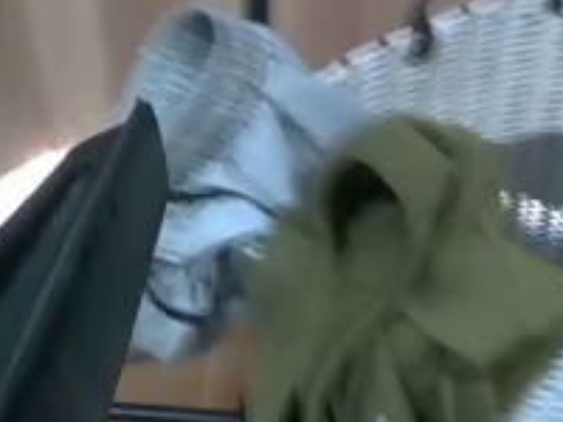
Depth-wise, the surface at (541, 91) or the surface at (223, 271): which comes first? the surface at (223, 271)
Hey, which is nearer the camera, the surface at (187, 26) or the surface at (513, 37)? the surface at (187, 26)
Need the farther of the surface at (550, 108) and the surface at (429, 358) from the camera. the surface at (550, 108)
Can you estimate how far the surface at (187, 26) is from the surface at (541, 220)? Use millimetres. 422 mm
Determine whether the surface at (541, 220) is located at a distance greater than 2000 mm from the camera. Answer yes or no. no
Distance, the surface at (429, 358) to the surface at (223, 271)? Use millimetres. 151 mm
